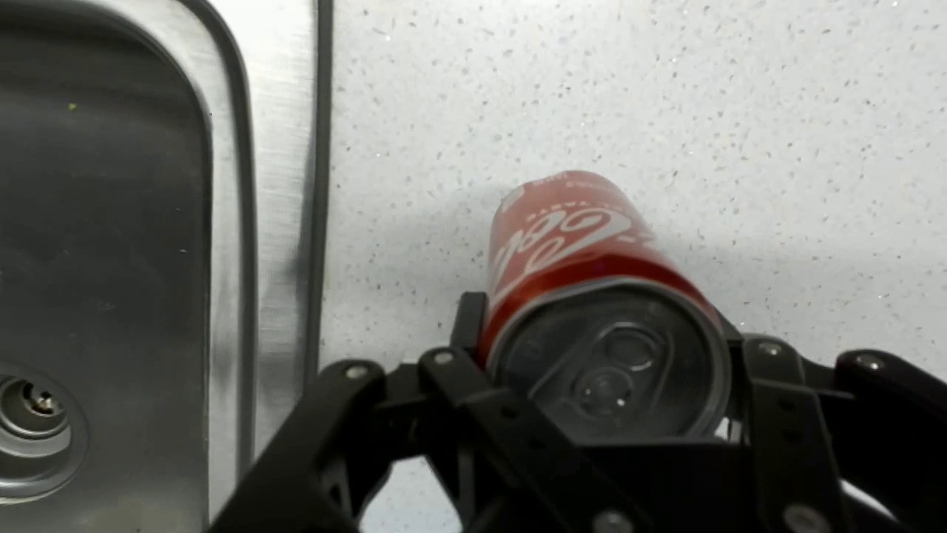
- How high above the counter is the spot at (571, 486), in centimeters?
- 19.1 cm
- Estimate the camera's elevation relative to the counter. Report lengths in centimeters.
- 25.2 cm
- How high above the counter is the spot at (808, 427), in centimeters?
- 18.4 cm
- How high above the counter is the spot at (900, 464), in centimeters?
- 17.2 cm
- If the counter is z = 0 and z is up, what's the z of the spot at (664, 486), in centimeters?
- 18.5 cm
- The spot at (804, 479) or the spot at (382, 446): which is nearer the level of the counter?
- the spot at (382, 446)
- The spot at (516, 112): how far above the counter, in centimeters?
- 0.0 cm
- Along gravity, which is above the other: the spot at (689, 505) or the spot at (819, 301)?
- the spot at (689, 505)
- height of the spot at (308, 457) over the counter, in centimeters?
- 17.1 cm
